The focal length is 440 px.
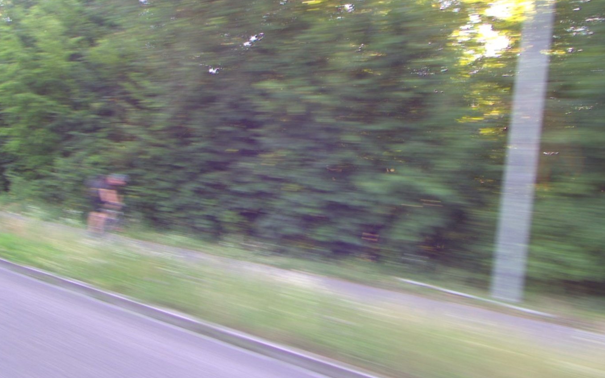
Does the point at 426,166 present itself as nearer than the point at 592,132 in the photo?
No

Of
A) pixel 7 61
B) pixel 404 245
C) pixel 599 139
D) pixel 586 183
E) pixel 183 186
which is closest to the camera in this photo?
pixel 599 139

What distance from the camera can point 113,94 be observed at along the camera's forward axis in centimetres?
1620

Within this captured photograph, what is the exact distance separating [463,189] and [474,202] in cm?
67

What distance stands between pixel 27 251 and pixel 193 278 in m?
3.35

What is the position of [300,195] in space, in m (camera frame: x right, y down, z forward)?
(-0.05, 0.16, 10.78)

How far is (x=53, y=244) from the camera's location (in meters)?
8.05

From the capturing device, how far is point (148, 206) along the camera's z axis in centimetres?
1394

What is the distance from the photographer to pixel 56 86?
16.0 meters

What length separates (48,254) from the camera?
7543 mm

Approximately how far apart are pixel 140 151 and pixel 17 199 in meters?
7.23

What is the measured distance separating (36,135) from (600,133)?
16.8 meters

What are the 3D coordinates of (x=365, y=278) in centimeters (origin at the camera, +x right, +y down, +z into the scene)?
(133, 183, 937)

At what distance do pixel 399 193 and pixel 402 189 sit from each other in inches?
6.7

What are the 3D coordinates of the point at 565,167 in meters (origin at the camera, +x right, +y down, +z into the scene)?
(5.34, -0.41, 9.26)

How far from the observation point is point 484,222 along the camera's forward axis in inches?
370

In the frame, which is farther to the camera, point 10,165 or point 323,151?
point 10,165

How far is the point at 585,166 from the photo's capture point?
29.3 feet

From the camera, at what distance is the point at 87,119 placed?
15.1 meters

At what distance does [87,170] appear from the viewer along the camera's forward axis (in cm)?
1347

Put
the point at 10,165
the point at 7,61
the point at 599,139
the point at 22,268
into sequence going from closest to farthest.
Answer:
the point at 22,268 < the point at 599,139 < the point at 7,61 < the point at 10,165

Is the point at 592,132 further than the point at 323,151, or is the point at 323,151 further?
the point at 323,151

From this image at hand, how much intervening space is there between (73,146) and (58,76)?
9.18ft
